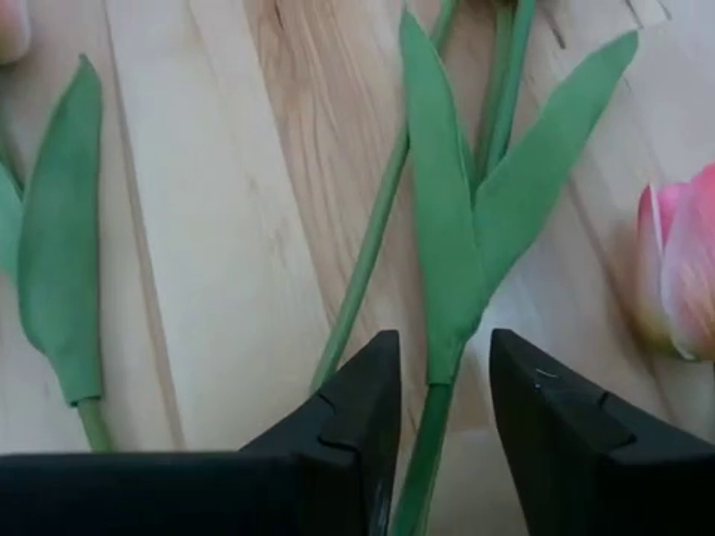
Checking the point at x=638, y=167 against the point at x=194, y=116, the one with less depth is the point at x=638, y=167.
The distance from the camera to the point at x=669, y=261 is 103 mm.
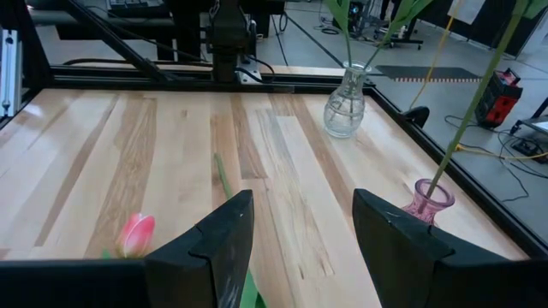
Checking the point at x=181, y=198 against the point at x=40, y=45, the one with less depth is the point at x=181, y=198.
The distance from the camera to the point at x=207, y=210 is 363 mm.
